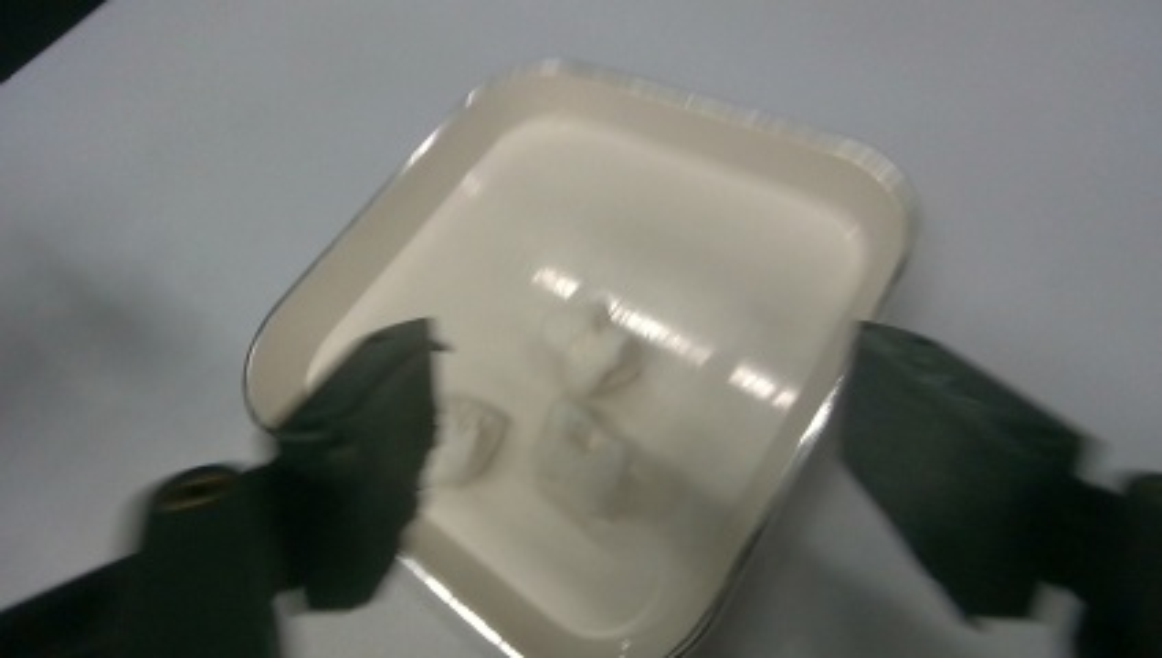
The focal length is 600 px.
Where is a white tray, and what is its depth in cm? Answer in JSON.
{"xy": [598, 190], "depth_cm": 19.7}
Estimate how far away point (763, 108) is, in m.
0.199
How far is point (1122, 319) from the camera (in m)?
0.141
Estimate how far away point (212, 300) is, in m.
0.217
